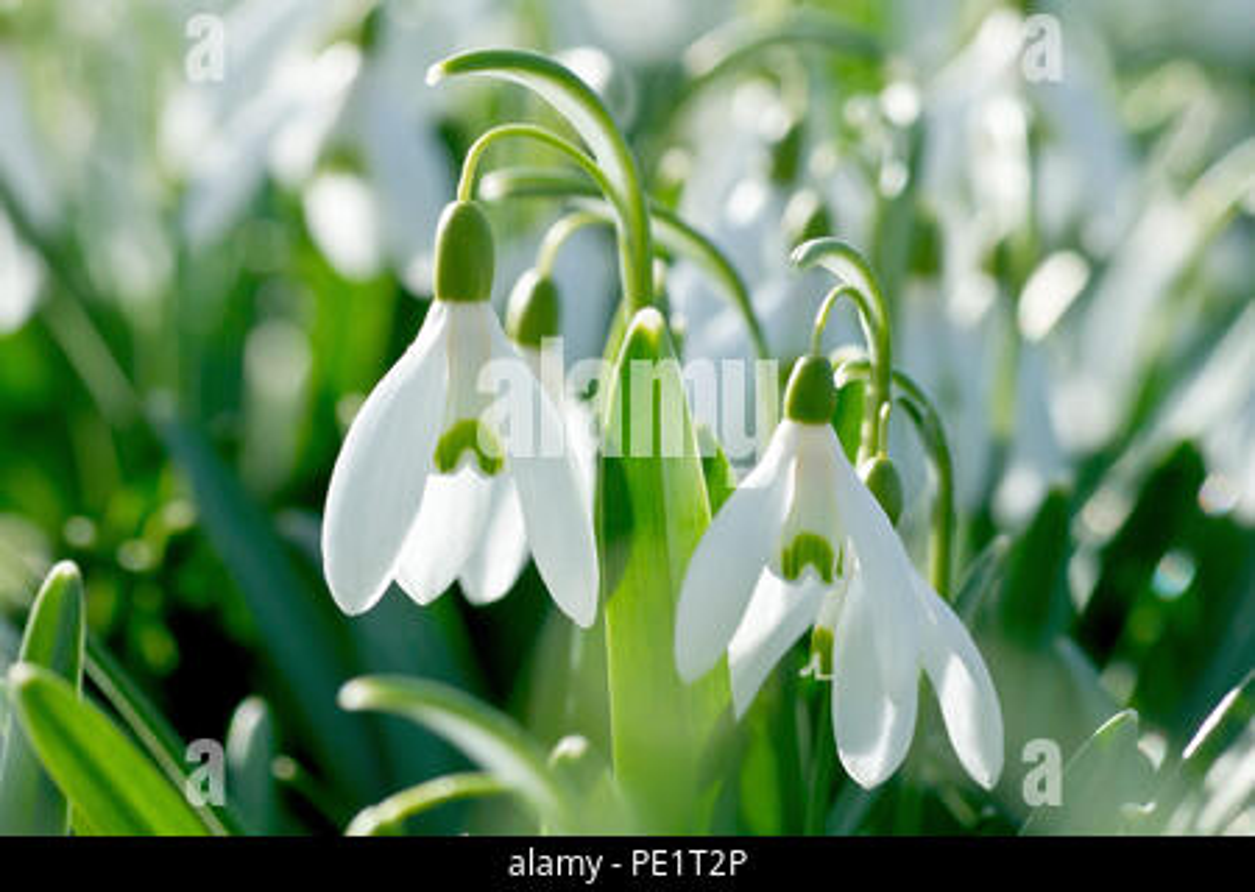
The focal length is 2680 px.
Query: What is the real-world size of the white snowdrop petal near column 383, row 472 at its longest in centimetres?
Result: 2.1 centimeters.
Query: Estimate the thin green stalk near column 665, row 235's real width, not how big it looks in the image. Give it in centimetres.
Result: 0.2 centimeters.
